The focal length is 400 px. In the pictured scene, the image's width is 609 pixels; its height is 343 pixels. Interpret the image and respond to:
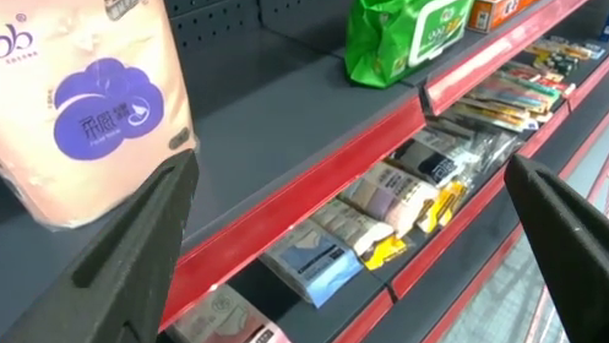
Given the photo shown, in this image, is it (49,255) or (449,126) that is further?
(449,126)

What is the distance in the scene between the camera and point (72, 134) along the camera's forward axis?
0.300 meters

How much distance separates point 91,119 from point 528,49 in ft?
4.684

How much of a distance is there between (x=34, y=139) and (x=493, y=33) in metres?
0.551

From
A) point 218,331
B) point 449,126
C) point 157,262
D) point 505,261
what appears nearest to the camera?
point 157,262

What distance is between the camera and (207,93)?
489 millimetres

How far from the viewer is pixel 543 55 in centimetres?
129.3

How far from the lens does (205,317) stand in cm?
68.2

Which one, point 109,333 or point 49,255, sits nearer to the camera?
point 109,333

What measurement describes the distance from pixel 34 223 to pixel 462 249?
44.46 inches

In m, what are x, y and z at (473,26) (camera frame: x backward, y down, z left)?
(-0.570, -0.208, -0.243)

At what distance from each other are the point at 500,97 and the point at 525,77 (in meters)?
0.176

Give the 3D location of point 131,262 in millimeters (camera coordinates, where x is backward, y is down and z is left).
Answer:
(-84, 19, 36)

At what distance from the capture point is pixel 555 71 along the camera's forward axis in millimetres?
1222

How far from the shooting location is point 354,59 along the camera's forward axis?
473 mm

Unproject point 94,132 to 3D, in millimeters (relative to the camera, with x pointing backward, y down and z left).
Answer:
(-310, -29, 158)

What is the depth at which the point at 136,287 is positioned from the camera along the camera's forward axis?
86mm

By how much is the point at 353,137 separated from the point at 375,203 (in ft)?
1.472

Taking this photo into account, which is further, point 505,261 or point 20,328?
point 505,261

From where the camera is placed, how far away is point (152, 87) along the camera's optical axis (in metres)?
0.328

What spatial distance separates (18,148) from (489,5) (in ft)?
1.842

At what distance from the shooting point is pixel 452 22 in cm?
48.0

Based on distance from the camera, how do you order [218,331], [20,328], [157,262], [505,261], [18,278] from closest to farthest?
[20,328] < [157,262] < [18,278] < [218,331] < [505,261]
